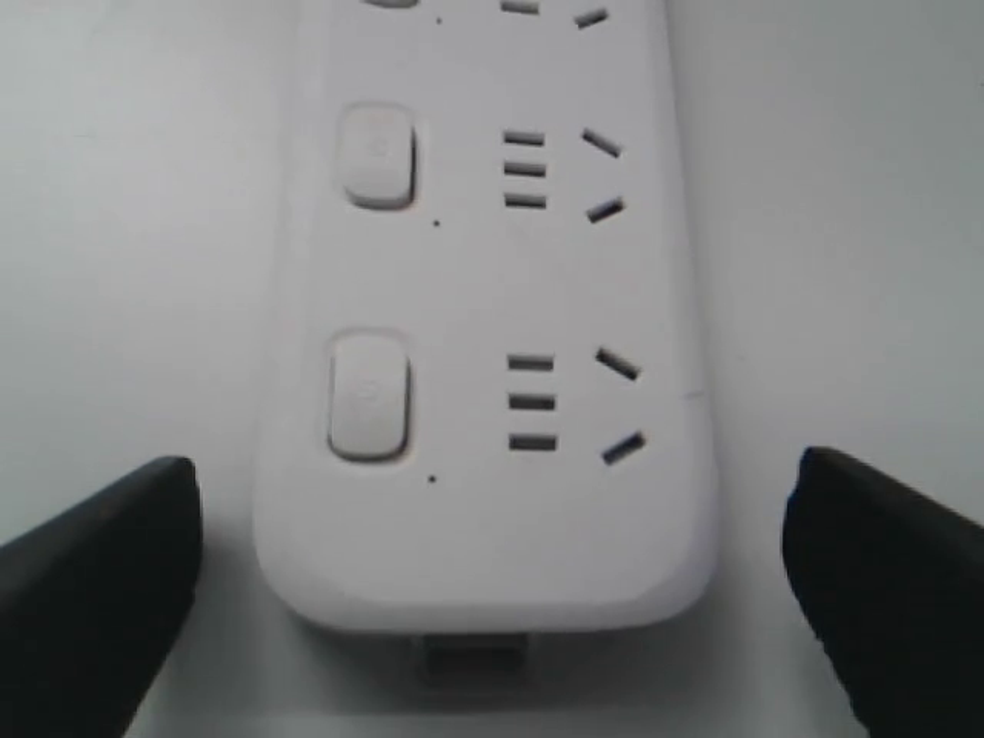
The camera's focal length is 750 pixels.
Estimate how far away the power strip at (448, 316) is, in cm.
12.3
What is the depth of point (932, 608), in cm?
8.7
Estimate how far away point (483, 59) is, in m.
0.137
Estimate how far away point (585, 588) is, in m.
0.108
